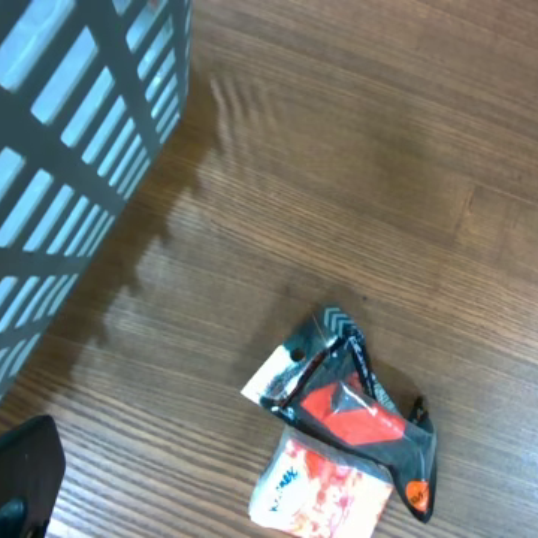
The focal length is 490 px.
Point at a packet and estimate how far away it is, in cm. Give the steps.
Pixel: (314, 383)
Edges: (283, 345), (434, 452)
Size in the image = √((434 − 283)² + (452 − 345)²) = 185 px
Real size ≈ 11.2 cm
Distance = focal length × real size ÷ size in the image = 490 × 11.2 ÷ 185 = 29.7 cm
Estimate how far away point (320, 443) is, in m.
0.301
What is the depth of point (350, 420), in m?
0.294
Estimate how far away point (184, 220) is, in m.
0.313
